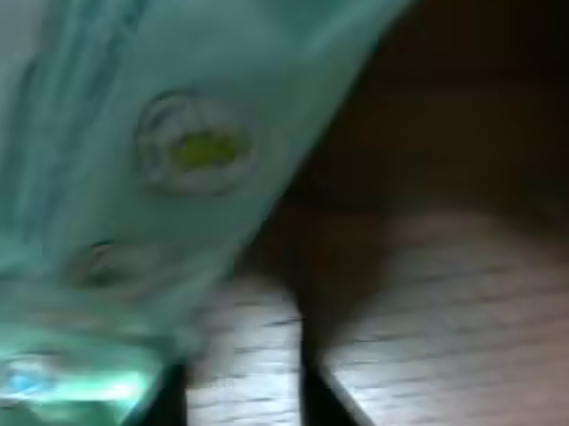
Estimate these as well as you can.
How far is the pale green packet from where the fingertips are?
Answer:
I'd put it at 6.2 centimeters.
